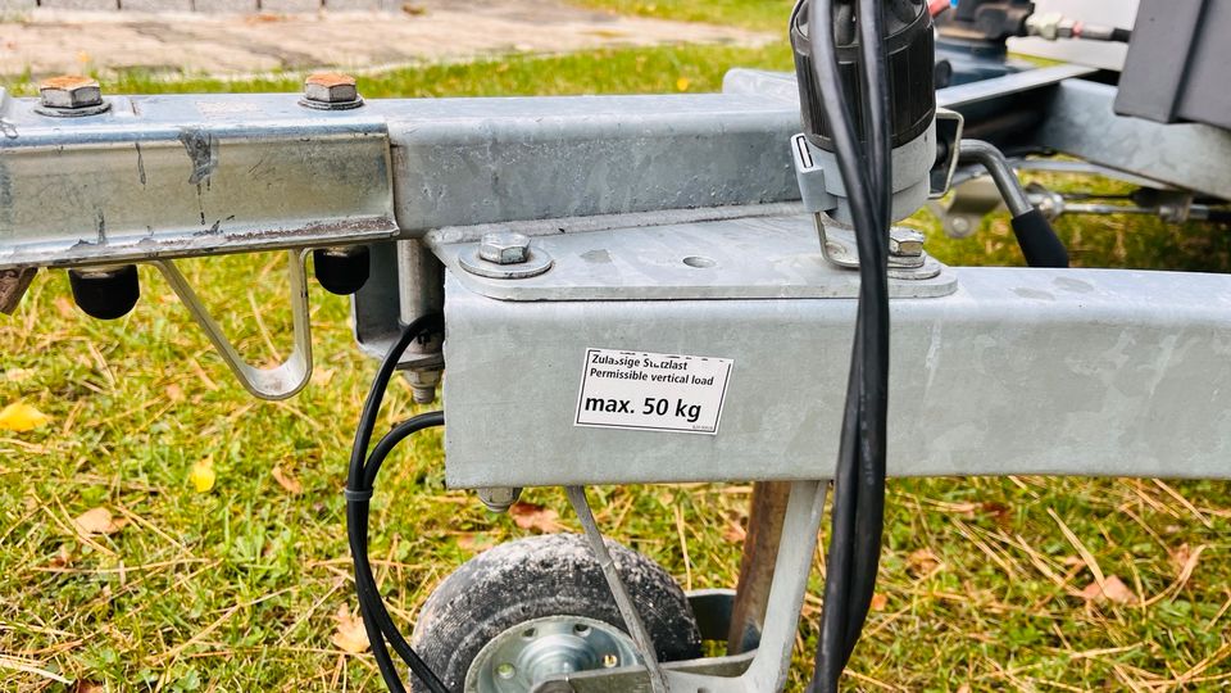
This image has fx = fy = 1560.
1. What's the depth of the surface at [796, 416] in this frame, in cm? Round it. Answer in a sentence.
Along the camera's viewing axis, the surface at [796, 416] is 73 centimeters out.
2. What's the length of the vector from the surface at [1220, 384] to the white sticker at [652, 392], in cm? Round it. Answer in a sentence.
A string stretched from the surface at [1220, 384] to the white sticker at [652, 392] would measure 28 centimeters.
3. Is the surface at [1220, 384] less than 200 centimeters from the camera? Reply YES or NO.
YES
